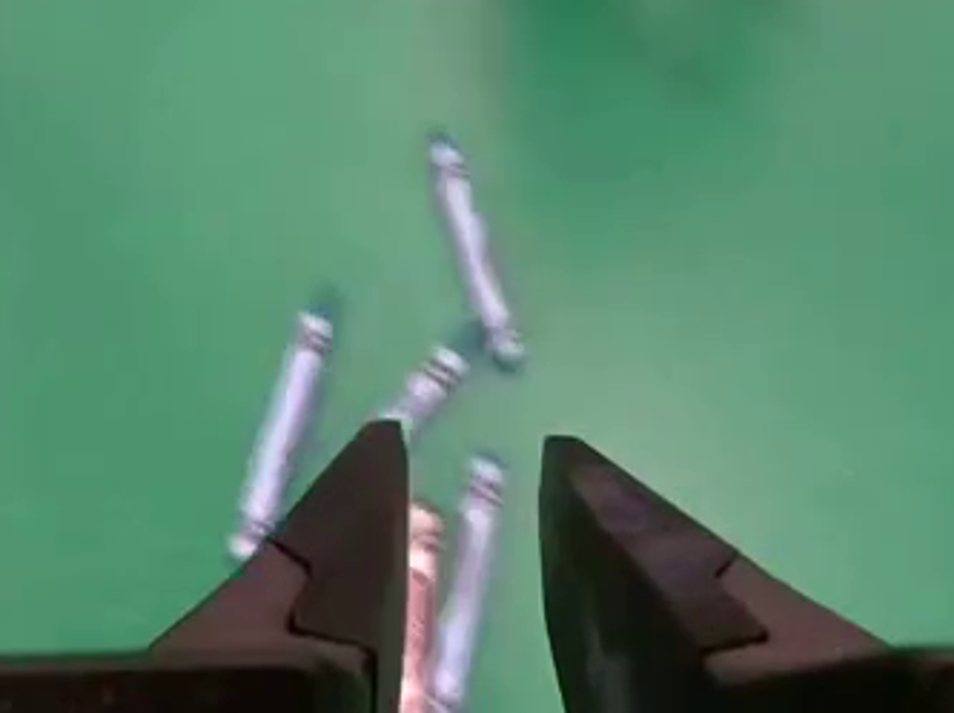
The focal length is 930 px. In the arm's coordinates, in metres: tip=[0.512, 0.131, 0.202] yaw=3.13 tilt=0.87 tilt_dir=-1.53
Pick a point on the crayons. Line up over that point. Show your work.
Crayons: at (474, 259)
Where the gripper would land: (464, 680)
Gap right in the image ≈ 0.009 m
Gap up in the image ≈ 0.126 m
Image right, in the arm's axes = (cos(yaw), sin(yaw)) = (cos(3.13), sin(3.13)) = (-1.000, 0.012)
Image up, in the arm's axes = (-sin(yaw), cos(yaw)) = (-0.012, -1.000)
Move = gap right * image right + gap up * image up = 0.009 * (-1.000, 0.012) + 0.126 * (-0.012, -1.000) = (-0.011, -0.126) m
New position = tip + move = (0.512, 0.131) + (-0.011, -0.126) = (0.501, 0.005) m
Distance to move = sqrt((-0.011)^2 + (-0.126)^2) = 0.126 m
Lined up before the move (within 0.02 m)? 0.126 >= 0.02, so no
